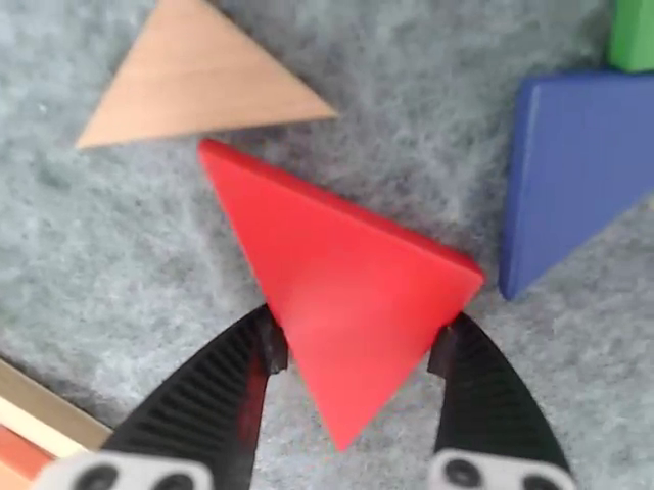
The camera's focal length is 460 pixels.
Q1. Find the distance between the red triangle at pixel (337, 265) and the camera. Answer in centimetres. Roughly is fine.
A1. 10 centimetres.

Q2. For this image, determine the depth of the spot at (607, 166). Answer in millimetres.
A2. 88 millimetres.

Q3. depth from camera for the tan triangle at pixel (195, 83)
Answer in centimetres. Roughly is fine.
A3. 8 centimetres.

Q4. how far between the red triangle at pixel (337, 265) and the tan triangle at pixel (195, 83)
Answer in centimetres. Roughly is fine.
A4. 5 centimetres.

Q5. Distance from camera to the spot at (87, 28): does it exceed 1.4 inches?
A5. Yep.

